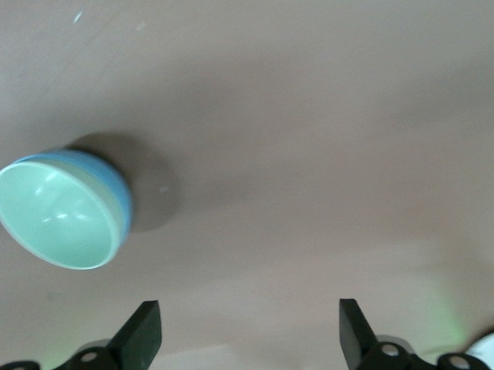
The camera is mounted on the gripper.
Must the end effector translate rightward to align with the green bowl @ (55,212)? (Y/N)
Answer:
N.
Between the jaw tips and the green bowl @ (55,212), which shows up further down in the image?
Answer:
The jaw tips.
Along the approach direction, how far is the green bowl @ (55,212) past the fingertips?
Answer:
Approx. 22.3 cm.
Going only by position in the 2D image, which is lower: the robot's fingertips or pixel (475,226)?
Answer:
The robot's fingertips.
